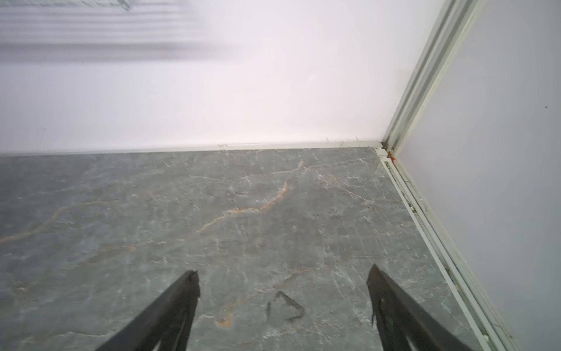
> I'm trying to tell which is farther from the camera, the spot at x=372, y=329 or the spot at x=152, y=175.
the spot at x=152, y=175
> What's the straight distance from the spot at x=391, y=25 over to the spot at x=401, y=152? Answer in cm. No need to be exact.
25 centimetres
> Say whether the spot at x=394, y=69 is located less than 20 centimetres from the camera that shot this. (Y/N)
N
